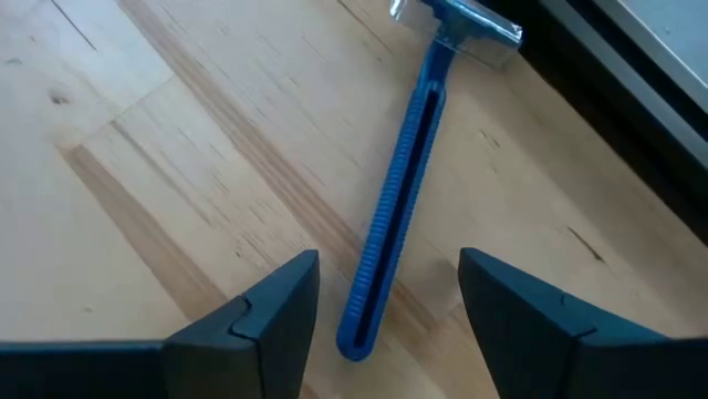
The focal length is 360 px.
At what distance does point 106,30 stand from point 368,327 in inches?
4.82

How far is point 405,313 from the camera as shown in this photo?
0.10 metres

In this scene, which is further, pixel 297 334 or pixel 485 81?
pixel 485 81

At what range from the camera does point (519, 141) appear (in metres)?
0.11

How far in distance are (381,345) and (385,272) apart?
2.1cm

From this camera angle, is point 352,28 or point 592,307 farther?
point 352,28

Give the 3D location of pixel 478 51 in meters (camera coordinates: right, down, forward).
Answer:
(0.038, -0.048, 0.116)

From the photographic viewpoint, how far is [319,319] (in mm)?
103

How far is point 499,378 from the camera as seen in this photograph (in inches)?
3.24

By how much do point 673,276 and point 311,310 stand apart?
0.367 feet

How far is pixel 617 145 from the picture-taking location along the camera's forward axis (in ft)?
0.37

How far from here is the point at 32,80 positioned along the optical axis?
0.356 ft

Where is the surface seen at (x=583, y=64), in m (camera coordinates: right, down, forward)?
(0.068, -0.041, 0.109)

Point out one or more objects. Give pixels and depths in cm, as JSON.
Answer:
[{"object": "slim blue plastic razor", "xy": [401, 211], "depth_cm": 10.6}]

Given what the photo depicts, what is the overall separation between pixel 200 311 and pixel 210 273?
0.01 meters

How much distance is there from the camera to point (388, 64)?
0.379ft

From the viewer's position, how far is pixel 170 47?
11.3 centimetres
